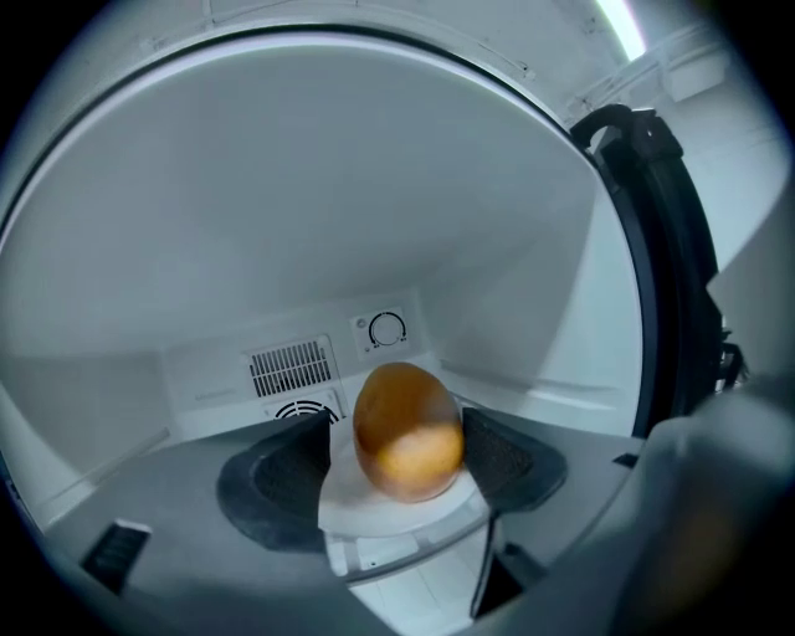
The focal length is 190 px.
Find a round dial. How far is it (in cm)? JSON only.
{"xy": [388, 329], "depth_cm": 22.8}
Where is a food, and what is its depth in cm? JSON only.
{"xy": [406, 425], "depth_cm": 6.9}
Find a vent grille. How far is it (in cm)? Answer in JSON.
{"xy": [299, 365], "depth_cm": 19.2}
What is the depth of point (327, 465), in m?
0.074
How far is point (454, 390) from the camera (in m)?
0.199
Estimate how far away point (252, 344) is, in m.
0.177
